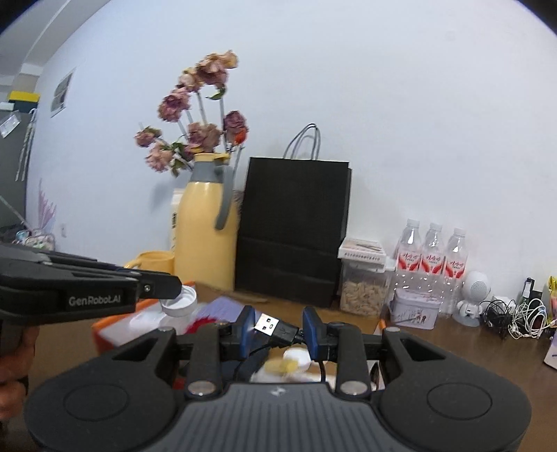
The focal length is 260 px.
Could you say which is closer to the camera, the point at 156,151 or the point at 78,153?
the point at 156,151

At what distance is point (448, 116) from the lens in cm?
49.9

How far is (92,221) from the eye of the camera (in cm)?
104.2

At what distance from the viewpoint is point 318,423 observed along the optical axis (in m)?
0.044

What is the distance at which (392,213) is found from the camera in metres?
0.603

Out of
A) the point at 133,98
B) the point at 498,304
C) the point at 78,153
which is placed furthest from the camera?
the point at 78,153

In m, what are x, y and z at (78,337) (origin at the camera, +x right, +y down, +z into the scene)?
(-0.323, 0.139, 0.306)

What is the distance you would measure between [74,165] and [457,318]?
182.5 cm

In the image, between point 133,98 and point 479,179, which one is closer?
point 479,179

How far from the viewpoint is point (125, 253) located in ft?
3.188

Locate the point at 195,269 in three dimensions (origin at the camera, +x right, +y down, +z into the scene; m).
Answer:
(-0.172, 0.038, 0.514)

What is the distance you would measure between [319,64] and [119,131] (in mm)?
876

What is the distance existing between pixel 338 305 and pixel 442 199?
0.375 m

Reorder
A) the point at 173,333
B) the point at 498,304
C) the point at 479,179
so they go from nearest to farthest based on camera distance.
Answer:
1. the point at 173,333
2. the point at 498,304
3. the point at 479,179

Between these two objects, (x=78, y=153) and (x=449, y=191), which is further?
(x=78, y=153)

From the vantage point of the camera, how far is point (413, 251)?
0.561 m

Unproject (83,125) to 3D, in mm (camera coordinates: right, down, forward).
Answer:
(-1104, -707, 1015)

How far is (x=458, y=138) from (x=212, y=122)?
2.371 feet

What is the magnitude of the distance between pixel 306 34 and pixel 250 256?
697 mm

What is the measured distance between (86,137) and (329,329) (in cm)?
154.3

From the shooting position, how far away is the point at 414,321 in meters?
0.487

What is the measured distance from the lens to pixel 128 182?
908 millimetres

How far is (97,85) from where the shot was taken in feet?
3.095
